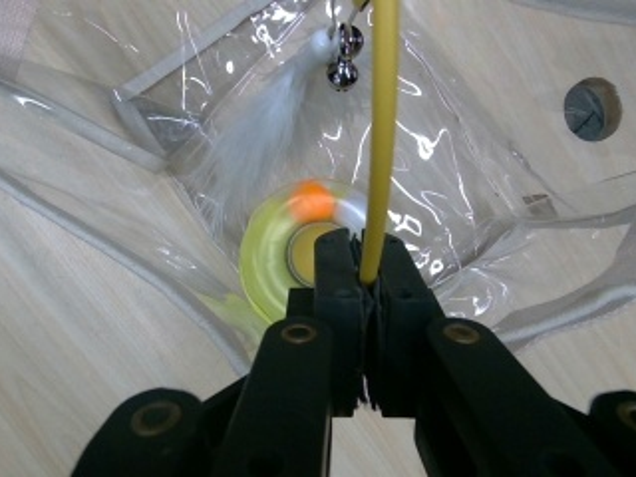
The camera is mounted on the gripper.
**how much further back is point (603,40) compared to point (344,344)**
approximately 25.1 centimetres

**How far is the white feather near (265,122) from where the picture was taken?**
approximately 30.2 centimetres

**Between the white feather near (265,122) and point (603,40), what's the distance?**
approximately 27.0 centimetres

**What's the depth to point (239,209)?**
approximately 30.1 centimetres

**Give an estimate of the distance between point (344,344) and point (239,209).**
approximately 23.0 centimetres

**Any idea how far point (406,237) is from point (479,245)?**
approximately 5.7 centimetres

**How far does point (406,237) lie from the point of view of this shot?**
approximately 31.6 centimetres

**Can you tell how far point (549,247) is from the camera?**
approximately 33.1 centimetres

